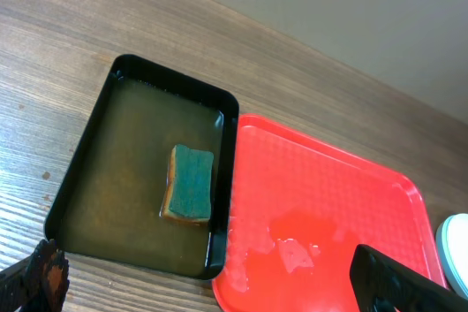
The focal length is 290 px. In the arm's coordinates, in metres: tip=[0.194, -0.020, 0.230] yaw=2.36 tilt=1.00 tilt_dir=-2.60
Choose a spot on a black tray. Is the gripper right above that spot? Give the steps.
Black tray: at (101, 221)
Where the gripper would land: (121, 296)
Offset right in the picture: about -0.034 m
Offset up in the picture: about 0.075 m
Picture right, in the arm's axes = (cos(yaw), sin(yaw)) = (cos(2.36), sin(2.36)) = (-0.710, 0.704)
Picture up, in the arm's axes = (-sin(yaw), cos(yaw)) = (-0.704, -0.710)
Move = offset right * picture right + offset up * picture up = -0.034 * (-0.710, 0.704) + 0.075 * (-0.704, -0.710) = (-0.029, -0.077) m
Goal = tip + move = (0.194, -0.020) + (-0.029, -0.077) = (0.165, -0.097) m
Distance to move = sqrt((-0.029)^2 + (-0.077)^2) = 0.082 m
Lined up (within 0.02 m)? 0.082 >= 0.02, so no
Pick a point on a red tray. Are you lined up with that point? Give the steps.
Red tray: at (320, 201)
Where the gripper would land: (121, 296)
Offset right in the picture: about 0.286 m
Offset up in the picture: about 0.145 m
Picture right, in the arm's axes = (cos(yaw), sin(yaw)) = (cos(2.36), sin(2.36)) = (-0.710, 0.704)
Picture up, in the arm's axes = (-sin(yaw), cos(yaw)) = (-0.704, -0.710)
Move = offset right * picture right + offset up * picture up = 0.286 * (-0.710, 0.704) + 0.145 * (-0.704, -0.710) = (-0.305, 0.098) m
Goal = tip + move = (0.194, -0.020) + (-0.305, 0.098) = (-0.111, 0.078) m
Distance to move = sqrt((-0.305)^2 + 0.098^2) = 0.320 m
Lined up (within 0.02 m)? 0.320 >= 0.02, so no
